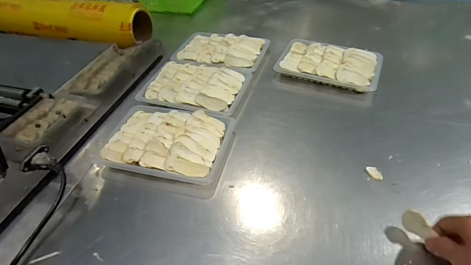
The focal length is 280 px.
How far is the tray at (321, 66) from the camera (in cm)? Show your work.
Opposite edges: (281, 54), (379, 75)
Actual span ≈ 22.2 cm
Span in pixels = √((379 − 281)² + (75 − 54)²) = 100 px
Distance from the camera = focal length × actual span / span in pixels = 280 × 22.2 / 100 = 62.2 cm
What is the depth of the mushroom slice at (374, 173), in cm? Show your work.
Opposite edges: (368, 166), (380, 180)
Actual span ≈ 2.9 cm
Span in pixels = √((380 − 368)² + (180 − 166)²) = 18 px
Distance from the camera = focal length × actual span / span in pixels = 280 × 2.9 / 18 = 45.1 cm
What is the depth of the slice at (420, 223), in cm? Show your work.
Opposite edges: (405, 211), (427, 238)
Actual span ≈ 4.4 cm
Span in pixels = √((427 − 405)² + (238 − 211)²) = 35 px
Distance from the camera = focal length × actual span / span in pixels = 280 × 4.4 / 35 = 35.2 cm
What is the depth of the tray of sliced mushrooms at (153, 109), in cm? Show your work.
Opposite edges: (90, 146), (216, 168)
Actual span ≈ 22.0 cm
Span in pixels = √((216 − 90)² + (168 − 146)²) = 128 px
Distance from the camera = focal length × actual span / span in pixels = 280 × 22.0 / 128 = 48.1 cm
